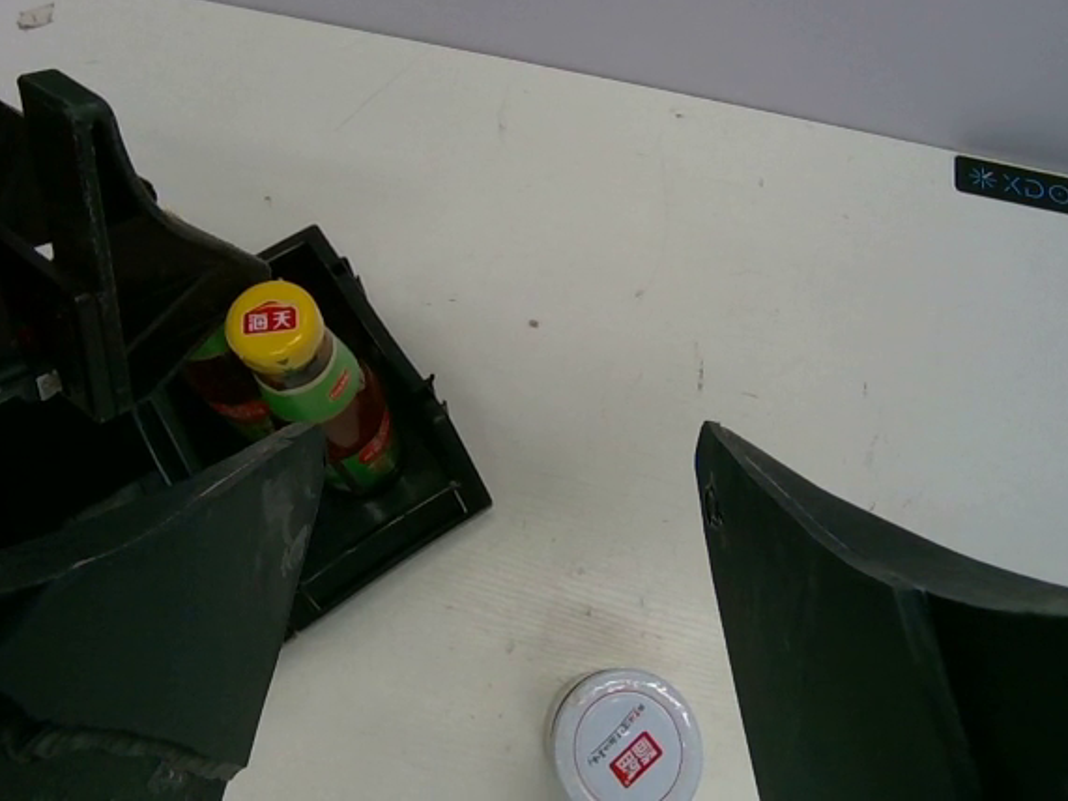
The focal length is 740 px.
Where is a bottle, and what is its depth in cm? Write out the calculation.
Position in the image: (311, 380)
Edges: (278, 417), (353, 355)
Size in the image = sqrt((353 - 278)^2 + (417 - 355)^2) = 97 px
Real size ≈ 4.0 cm
Depth = focal length * real size / size in the image = 740 * 4.0 / 97 = 30.5 cm
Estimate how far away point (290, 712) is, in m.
0.383
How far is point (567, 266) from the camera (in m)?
0.495
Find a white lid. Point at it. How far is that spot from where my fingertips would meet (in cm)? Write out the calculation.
Where the fingertips would meet: pixel (508, 444), depth ≈ 14.9 cm
White lid: pixel (623, 727), depth ≈ 29.9 cm
Forward = object depth - fingertip depth = 29.9 - 14.9 = 15.0 cm
Right of the fingertips ≈ 4.1 cm
Down from the fingertips ≈ 13.3 cm
Distance = sqrt(forward^2 + right^2 + down^2) = sqrt(15.0^2 + 4.1^2 + 13.3^2) = 20.5 cm
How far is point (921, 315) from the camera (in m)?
0.489
